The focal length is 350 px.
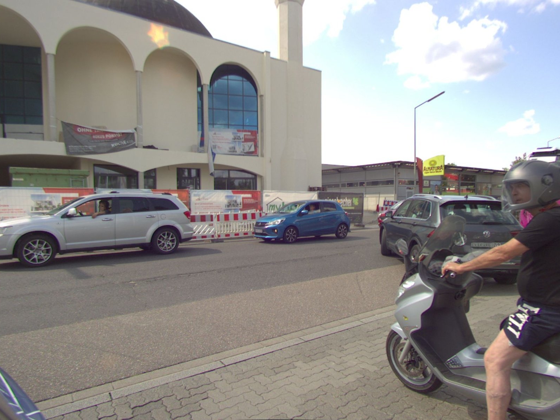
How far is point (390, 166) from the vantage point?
33752mm

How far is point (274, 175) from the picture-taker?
26.2m

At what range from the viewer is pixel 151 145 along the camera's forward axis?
2226cm

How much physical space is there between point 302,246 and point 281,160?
15807 millimetres

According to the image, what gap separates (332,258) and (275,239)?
9.82ft

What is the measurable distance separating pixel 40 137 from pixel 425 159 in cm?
2932

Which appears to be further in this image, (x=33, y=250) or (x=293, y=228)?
(x=293, y=228)

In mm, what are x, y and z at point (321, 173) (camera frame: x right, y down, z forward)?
(3380, -2921, 28748)

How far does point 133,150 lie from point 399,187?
2438 centimetres

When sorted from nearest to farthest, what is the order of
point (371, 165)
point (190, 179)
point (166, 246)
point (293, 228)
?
point (166, 246) < point (293, 228) < point (190, 179) < point (371, 165)

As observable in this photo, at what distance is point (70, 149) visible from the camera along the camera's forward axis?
1831 centimetres

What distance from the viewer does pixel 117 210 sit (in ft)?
28.7

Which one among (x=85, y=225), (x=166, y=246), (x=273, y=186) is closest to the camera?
(x=85, y=225)

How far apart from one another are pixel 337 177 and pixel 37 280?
117ft

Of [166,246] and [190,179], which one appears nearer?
[166,246]

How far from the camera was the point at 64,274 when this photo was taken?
704 centimetres

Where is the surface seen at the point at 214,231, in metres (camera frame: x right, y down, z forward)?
(-2.86, 0.89, 15.21)

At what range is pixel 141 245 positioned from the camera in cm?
914

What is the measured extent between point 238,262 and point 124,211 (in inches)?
126

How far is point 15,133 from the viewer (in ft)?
70.7

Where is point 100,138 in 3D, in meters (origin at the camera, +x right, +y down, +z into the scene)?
(-9.88, -3.84, 19.23)

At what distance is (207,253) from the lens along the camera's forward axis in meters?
9.78

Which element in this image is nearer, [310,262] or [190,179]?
[310,262]
